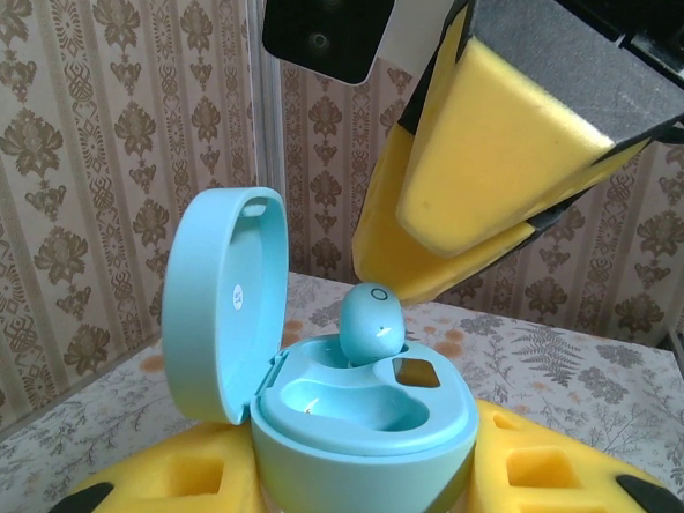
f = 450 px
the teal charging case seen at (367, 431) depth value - 7 centimetres
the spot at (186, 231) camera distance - 7 centimetres
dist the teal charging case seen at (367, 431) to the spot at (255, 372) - 3 centimetres
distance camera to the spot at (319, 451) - 7 centimetres
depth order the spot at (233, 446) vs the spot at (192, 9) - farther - the spot at (192, 9)
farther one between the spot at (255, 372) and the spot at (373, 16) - the spot at (373, 16)
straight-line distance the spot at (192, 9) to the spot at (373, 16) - 64 centimetres
